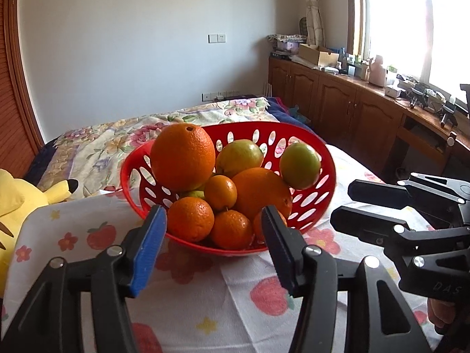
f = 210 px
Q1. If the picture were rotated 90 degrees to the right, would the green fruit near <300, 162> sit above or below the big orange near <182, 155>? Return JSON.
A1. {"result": "below"}

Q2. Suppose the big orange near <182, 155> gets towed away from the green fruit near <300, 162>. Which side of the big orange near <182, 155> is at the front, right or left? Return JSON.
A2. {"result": "left"}

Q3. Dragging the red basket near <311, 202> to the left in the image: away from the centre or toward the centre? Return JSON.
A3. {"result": "toward the centre"}

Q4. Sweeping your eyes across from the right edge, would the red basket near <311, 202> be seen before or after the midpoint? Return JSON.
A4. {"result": "before"}

